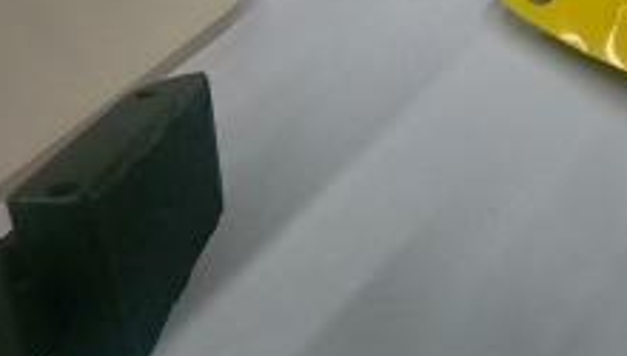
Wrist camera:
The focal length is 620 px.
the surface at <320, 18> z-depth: 17.2 cm
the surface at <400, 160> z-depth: 14.4 cm
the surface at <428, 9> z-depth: 16.6 cm
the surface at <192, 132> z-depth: 9.7 cm
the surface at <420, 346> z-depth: 12.2 cm
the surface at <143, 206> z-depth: 8.3 cm
